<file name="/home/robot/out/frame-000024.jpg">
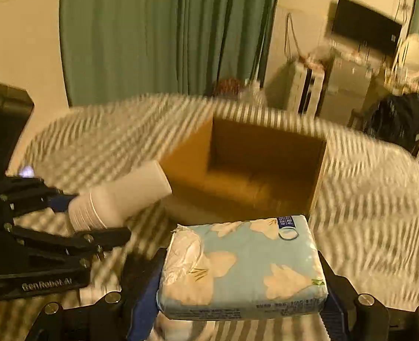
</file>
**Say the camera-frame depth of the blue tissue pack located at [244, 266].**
~9.0 cm.

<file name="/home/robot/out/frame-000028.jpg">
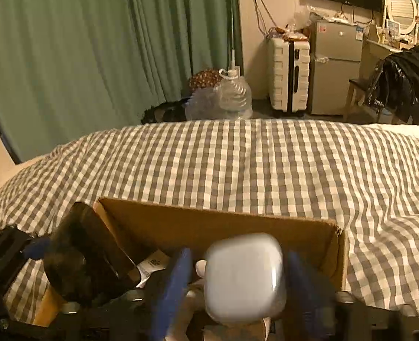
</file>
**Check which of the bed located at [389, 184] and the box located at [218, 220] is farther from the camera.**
The bed.

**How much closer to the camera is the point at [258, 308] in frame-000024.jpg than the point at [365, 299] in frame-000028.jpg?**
7.0 cm.

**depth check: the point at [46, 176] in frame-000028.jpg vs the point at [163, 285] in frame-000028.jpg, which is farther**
The point at [46, 176] in frame-000028.jpg.

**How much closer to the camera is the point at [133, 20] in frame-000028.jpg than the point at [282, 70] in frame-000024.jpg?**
39.9 cm.

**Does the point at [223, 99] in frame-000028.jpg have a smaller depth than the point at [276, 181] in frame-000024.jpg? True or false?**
False.

